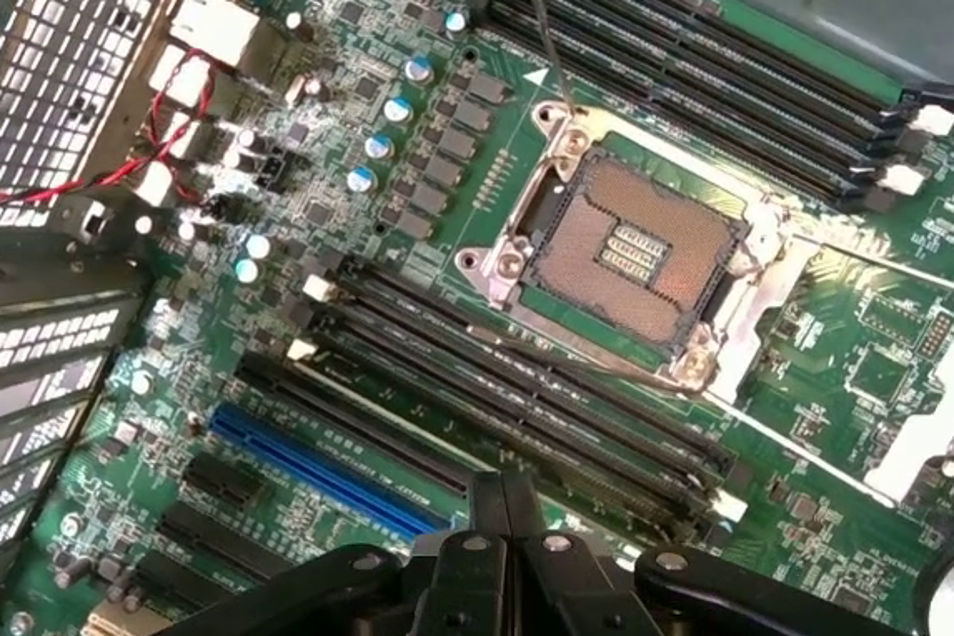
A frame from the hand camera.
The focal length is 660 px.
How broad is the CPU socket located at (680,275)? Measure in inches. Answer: approx. 3.4 inches
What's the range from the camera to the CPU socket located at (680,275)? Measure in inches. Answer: approx. 8.6 inches
